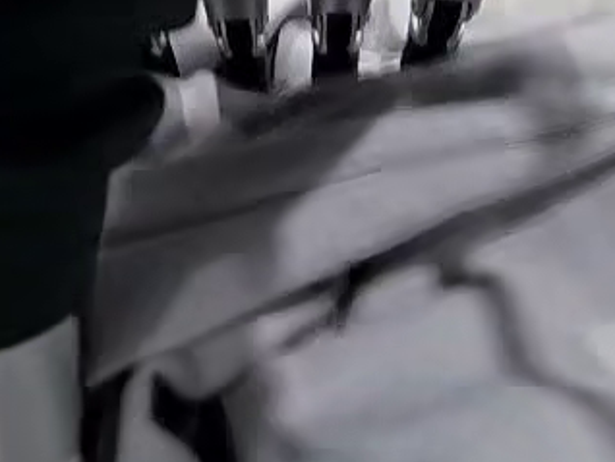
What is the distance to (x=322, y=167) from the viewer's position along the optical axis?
0.102 meters

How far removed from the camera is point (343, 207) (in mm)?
100

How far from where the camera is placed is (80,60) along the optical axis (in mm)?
47

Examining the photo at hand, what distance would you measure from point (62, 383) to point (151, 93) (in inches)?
1.18

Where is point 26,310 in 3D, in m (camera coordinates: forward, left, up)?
(0.053, 0.025, -0.007)

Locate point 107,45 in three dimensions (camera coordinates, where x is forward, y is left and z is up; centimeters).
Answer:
(4.9, 1.6, 1.5)

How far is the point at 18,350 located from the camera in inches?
2.11

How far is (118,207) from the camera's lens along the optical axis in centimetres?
9.1

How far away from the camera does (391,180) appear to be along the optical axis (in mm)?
104

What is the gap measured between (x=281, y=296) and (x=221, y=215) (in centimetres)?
1.6

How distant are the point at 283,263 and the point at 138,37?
0.048 m

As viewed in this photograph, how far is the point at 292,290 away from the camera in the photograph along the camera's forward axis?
0.093 metres

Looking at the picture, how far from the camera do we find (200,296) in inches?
3.44

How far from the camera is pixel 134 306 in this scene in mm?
84

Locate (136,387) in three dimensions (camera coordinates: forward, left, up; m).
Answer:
(0.082, 0.024, -0.022)
